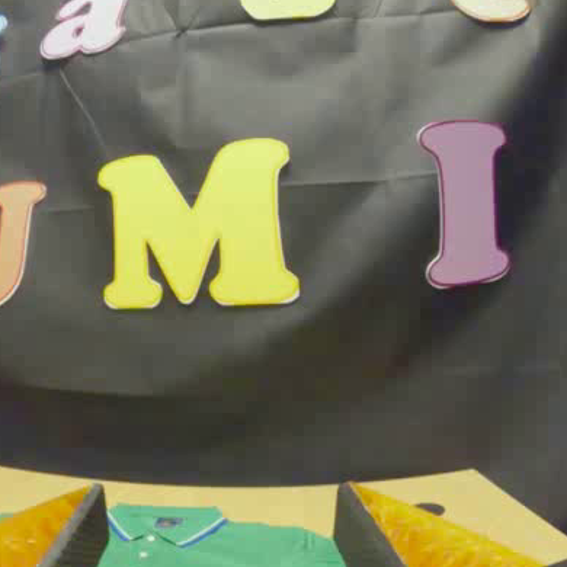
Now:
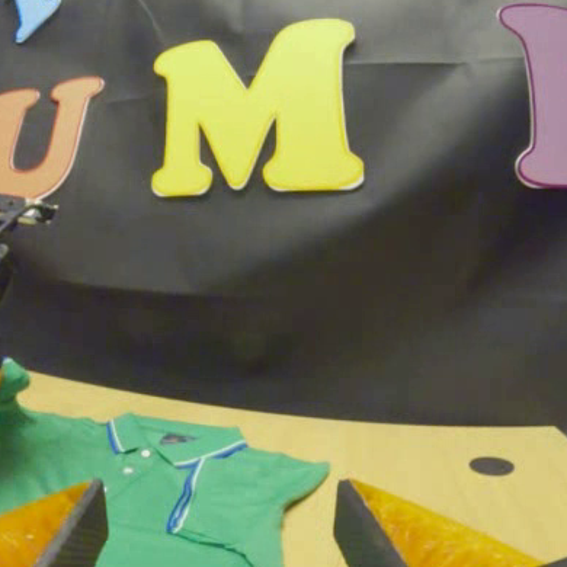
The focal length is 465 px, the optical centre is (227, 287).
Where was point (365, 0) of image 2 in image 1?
[297, 113]
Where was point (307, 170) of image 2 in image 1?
[249, 287]
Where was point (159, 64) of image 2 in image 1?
[102, 177]
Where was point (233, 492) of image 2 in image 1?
[236, 562]
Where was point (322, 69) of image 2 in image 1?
[259, 190]
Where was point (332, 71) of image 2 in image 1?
[268, 193]
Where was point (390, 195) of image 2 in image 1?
[321, 305]
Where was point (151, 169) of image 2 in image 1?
[103, 283]
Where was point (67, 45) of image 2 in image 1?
[3, 141]
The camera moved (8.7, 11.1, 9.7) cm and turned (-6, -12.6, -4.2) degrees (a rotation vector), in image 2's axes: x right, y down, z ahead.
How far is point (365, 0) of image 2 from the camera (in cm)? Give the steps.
In image 1: (297, 113)
Lens distortion: too large to triangulate
Estimated depth ~ 56.7 cm
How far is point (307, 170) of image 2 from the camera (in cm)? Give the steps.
In image 1: (249, 287)
Lens distortion: too large to triangulate
Estimated depth ~ 62.3 cm
